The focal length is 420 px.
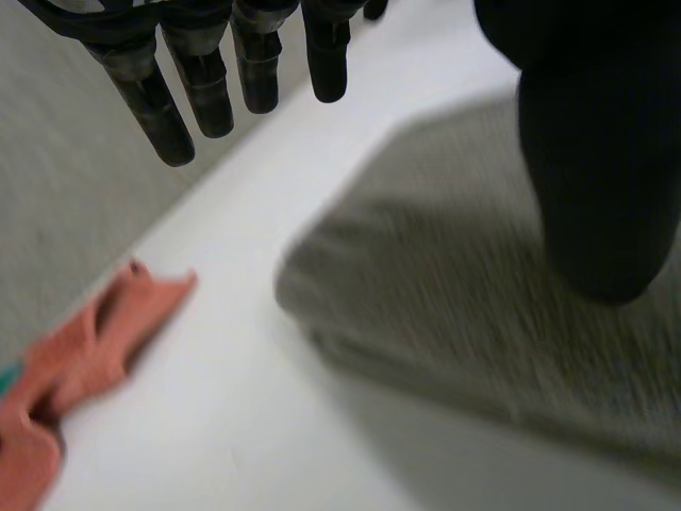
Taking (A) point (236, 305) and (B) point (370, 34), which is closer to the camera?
(A) point (236, 305)

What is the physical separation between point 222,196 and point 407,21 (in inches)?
15.17

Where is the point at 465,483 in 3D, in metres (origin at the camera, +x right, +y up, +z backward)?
(0.048, -0.087, -0.160)

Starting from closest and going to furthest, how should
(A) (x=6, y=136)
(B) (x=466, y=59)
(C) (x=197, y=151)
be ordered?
(B) (x=466, y=59)
(A) (x=6, y=136)
(C) (x=197, y=151)

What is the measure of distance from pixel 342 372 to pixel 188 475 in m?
0.108

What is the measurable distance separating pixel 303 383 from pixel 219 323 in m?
0.123

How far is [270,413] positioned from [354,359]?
0.189 feet

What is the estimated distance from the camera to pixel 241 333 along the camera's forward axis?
306 millimetres

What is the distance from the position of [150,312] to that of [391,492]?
0.984 ft

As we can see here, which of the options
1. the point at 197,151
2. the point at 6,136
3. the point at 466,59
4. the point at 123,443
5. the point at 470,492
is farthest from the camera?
the point at 197,151

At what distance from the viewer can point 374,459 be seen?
0.185 m

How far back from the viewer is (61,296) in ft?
2.024

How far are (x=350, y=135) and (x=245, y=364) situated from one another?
0.887 feet

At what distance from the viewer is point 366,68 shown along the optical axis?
58.0cm

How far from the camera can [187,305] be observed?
1.267 feet

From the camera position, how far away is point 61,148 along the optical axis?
1.886 feet

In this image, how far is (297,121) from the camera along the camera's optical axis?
59.4 cm

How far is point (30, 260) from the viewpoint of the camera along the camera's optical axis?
0.586 metres

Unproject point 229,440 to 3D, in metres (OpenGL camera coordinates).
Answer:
(-0.065, -0.104, -0.239)

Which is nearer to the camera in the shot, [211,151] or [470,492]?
[470,492]

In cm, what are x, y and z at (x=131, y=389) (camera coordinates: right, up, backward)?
(-17.1, -10.6, -33.8)

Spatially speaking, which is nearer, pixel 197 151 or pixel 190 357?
pixel 190 357

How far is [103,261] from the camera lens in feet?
2.090
